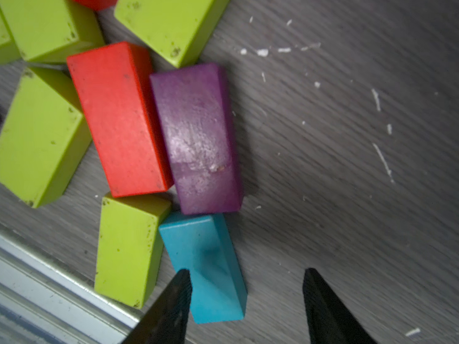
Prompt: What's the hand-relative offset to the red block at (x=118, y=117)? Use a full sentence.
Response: Your fingertips get to the red block at (x=118, y=117) if you move the hand 2.2 inches left, 2.5 inches up and 0.9 inches forward.

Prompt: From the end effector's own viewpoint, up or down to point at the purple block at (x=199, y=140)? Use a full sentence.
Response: To point straight at the purple block at (x=199, y=140), the robot's hand shifts in its camera picture up.

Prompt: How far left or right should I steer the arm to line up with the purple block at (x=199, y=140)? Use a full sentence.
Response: Relative to the jaws, the side-to-side position of the purple block at (x=199, y=140) is 0.9 inches left.

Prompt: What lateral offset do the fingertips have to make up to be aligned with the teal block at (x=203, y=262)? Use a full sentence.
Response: Relative to the jaws, the side-to-side position of the teal block at (x=203, y=262) is 0.9 inches left.

